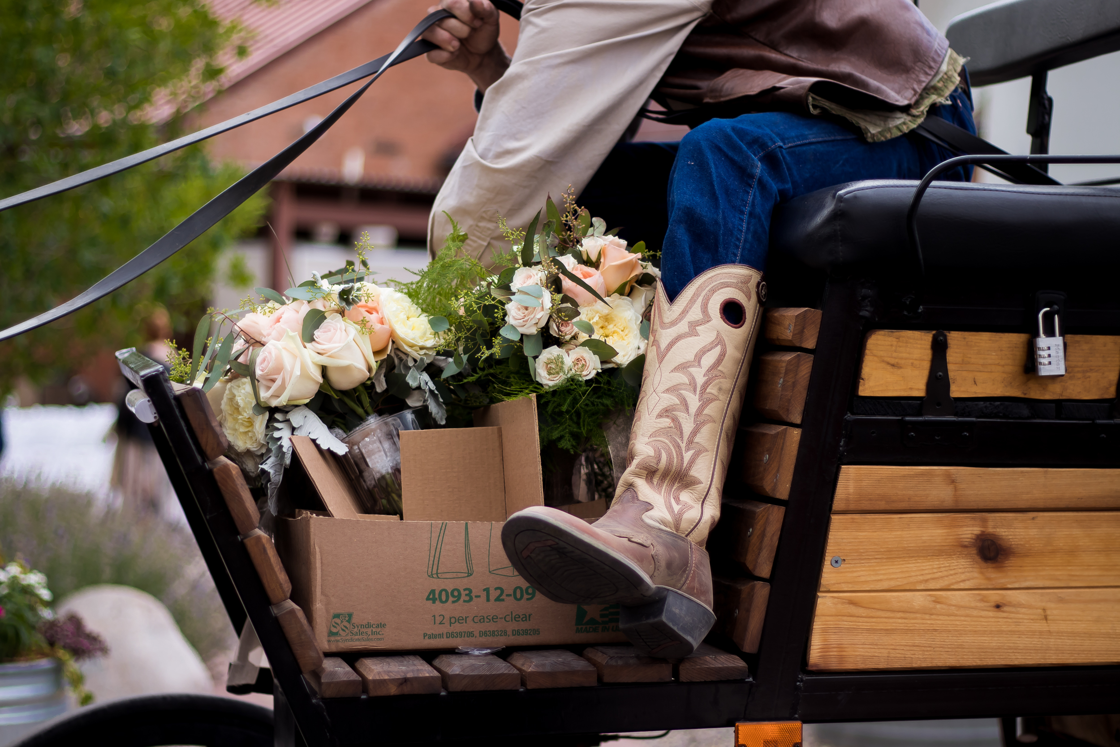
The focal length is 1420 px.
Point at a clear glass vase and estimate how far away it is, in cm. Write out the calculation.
Pixel: (379, 460)
Endpoints: (372, 513), (383, 416)
Span in pixels = sqrt((383 - 372)**2 + (513 - 416)**2) = 98 px
Real span ~ 10.9 cm
Distance from the camera = focal length * real span / span in pixels = 1420 * 10.9 / 98 = 157.9 cm
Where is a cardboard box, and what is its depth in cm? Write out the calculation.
Pixel: (435, 550)
Endpoints: (294, 584), (542, 503)
Span in pixels = sqrt((542 - 294)**2 + (584 - 503)**2) = 261 px
Real span ~ 27.0 cm
Distance from the camera = focal length * real span / span in pixels = 1420 * 27.0 / 261 = 146.9 cm
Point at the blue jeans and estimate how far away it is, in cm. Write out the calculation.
Pixel: (745, 183)
Endpoints: (594, 213), (973, 126)
Span in pixels = sqrt((973 - 594)**2 + (213 - 126)**2) = 389 px
Real span ~ 42.4 cm
Distance from the camera = focal length * real span / span in pixels = 1420 * 42.4 / 389 = 154.8 cm
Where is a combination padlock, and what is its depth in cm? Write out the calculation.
Pixel: (1049, 347)
Endpoints: (1047, 307), (1051, 375)
Span in pixels = sqrt((1051 - 1047)**2 + (375 - 307)**2) = 68 px
Real span ~ 7.1 cm
Distance from the camera = focal length * real span / span in pixels = 1420 * 7.1 / 68 = 148.3 cm
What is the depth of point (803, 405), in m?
1.441
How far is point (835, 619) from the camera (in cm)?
145.9
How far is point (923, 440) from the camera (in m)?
1.458
